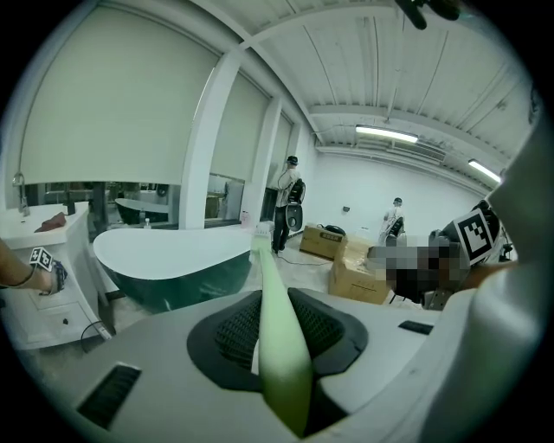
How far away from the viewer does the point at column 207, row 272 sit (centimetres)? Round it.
64 cm
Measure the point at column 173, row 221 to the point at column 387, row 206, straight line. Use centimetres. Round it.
452 cm
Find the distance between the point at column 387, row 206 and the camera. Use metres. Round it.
2.93 m
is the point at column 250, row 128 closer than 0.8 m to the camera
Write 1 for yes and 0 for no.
0
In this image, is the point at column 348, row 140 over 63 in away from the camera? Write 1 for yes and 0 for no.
1
